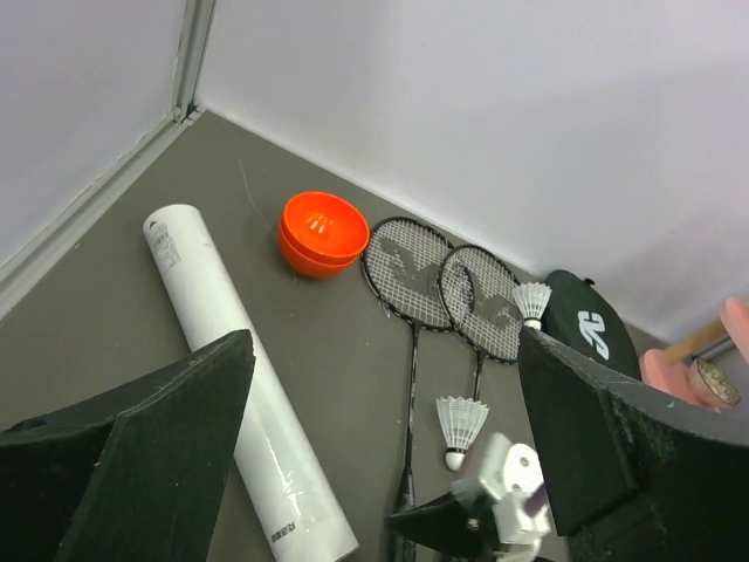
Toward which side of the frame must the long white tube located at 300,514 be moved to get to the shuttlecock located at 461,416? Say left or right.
right
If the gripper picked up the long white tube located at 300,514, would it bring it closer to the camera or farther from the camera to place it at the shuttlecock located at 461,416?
farther
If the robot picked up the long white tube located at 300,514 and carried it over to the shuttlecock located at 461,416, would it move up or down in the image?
up
